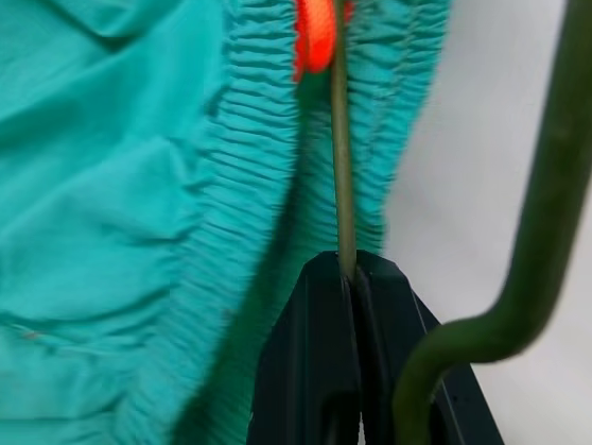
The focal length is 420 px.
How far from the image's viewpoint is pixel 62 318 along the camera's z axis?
0.291ft

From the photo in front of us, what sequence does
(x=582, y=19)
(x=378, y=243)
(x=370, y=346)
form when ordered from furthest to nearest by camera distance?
1. (x=378, y=243)
2. (x=370, y=346)
3. (x=582, y=19)

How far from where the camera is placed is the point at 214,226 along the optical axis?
8.7cm

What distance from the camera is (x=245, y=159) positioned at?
0.285 feet

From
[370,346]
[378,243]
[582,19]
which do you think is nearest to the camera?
[582,19]

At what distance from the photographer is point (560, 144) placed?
4.6 centimetres

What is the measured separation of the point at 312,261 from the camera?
0.079 m

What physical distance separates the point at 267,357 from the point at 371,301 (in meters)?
0.019

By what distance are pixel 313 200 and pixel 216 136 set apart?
0.025m

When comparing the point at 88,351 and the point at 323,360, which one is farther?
the point at 88,351

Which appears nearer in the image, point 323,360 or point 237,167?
point 323,360

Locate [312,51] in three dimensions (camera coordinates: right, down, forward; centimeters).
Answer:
(0.3, -3.3, 8.2)

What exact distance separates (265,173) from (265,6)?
3.4cm

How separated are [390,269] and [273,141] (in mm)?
35

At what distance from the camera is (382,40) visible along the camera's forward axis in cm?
8.8

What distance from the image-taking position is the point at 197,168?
94mm

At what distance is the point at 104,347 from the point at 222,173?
0.044 m

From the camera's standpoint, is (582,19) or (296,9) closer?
(582,19)

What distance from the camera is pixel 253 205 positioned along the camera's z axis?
0.086 meters

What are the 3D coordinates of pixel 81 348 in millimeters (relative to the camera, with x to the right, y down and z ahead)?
(-45, 26, 87)

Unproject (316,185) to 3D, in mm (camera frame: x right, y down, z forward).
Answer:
(4, -8, 90)

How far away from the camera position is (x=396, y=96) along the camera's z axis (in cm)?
9.1
